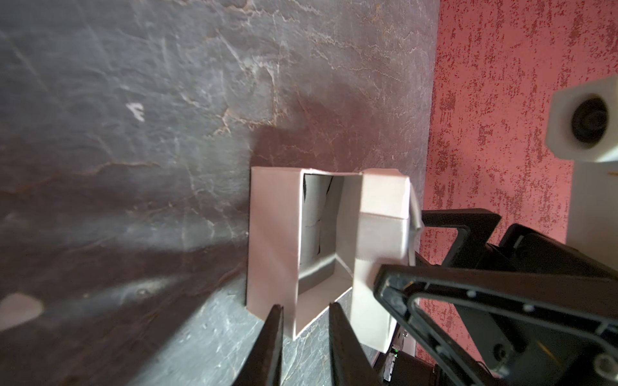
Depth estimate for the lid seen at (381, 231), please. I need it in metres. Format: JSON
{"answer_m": 0.092}

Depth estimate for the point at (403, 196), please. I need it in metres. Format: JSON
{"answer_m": 0.087}

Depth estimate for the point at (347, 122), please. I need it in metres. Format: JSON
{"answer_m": 0.189}

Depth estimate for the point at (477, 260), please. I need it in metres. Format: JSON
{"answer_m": 0.151}

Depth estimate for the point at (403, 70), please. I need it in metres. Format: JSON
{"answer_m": 0.307}

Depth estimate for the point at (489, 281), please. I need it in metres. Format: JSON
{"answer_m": 0.078}

